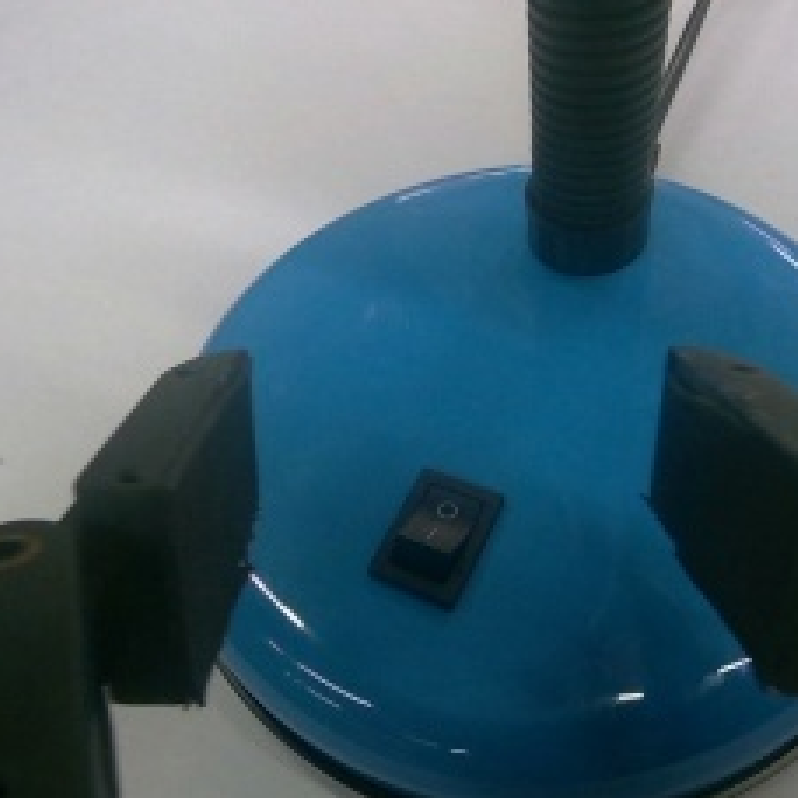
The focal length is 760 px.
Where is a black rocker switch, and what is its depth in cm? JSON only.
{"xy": [432, 547], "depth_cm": 11.9}
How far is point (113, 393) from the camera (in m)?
0.18
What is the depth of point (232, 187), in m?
0.23
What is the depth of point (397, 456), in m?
0.13
